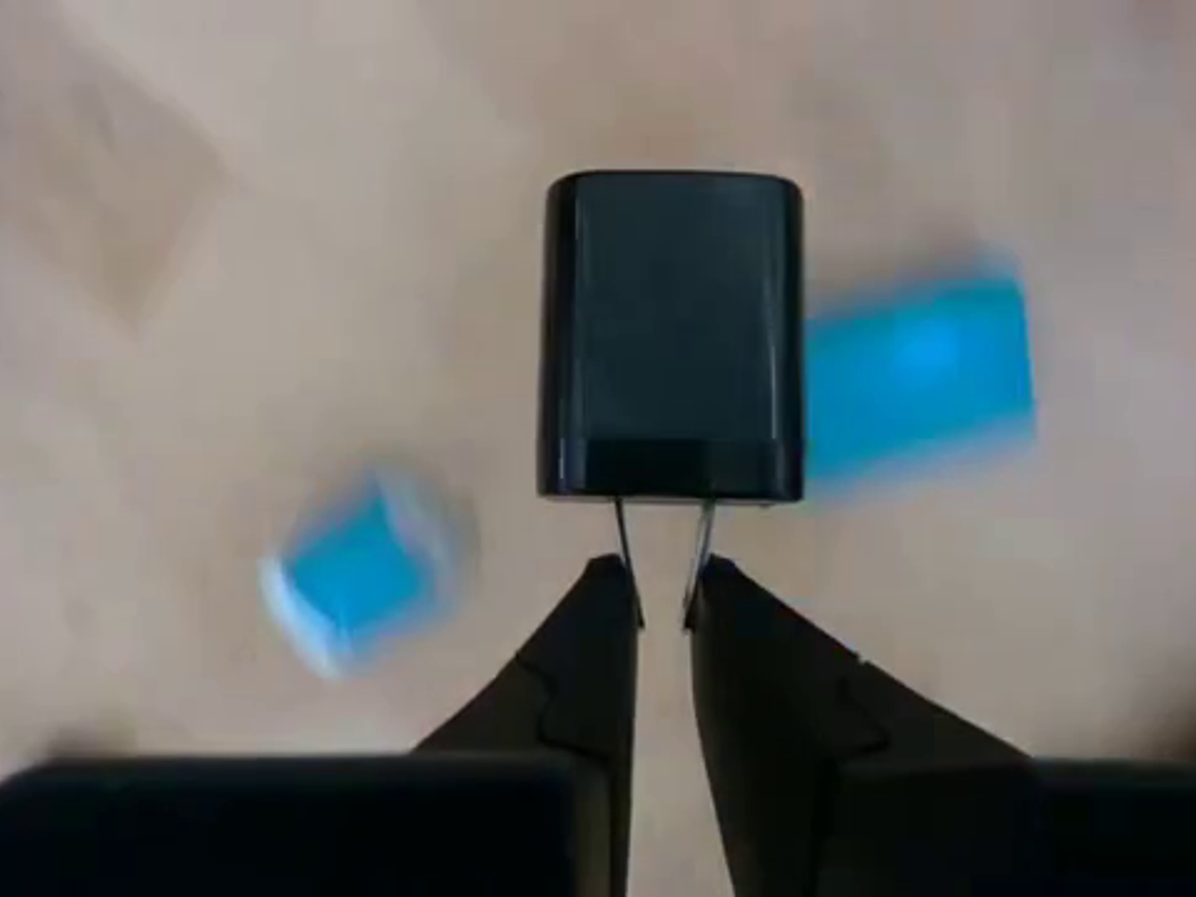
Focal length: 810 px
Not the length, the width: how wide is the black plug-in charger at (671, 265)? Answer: Around 29 mm across.
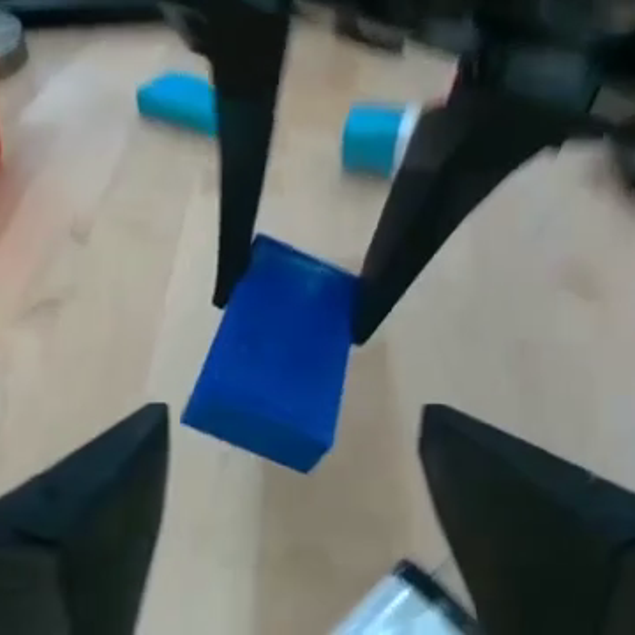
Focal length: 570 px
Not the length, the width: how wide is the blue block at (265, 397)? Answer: Around 33 mm across.
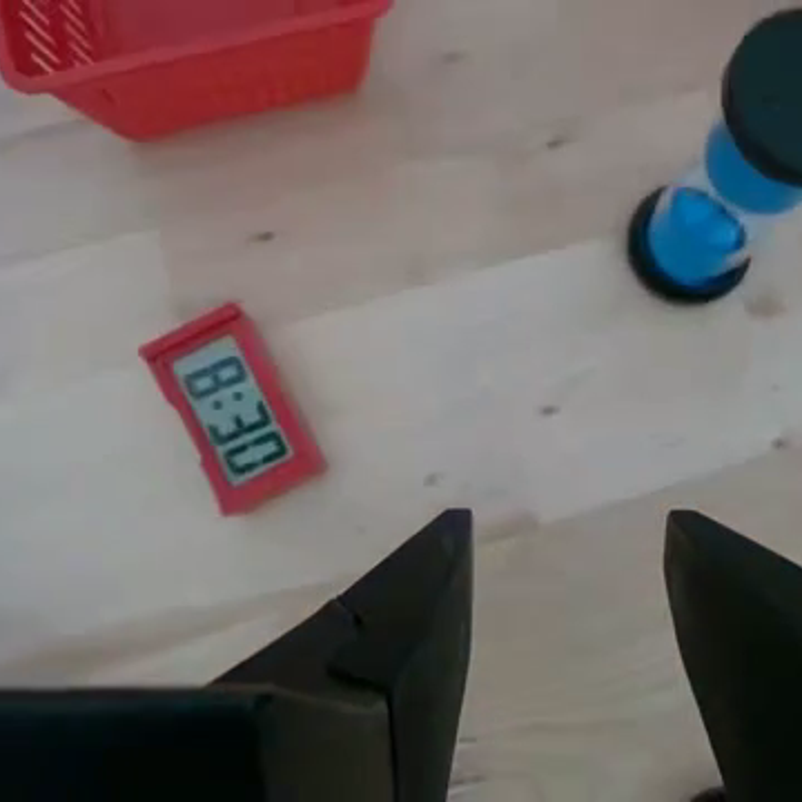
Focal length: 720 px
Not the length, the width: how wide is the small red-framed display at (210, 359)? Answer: Around 33 mm across.
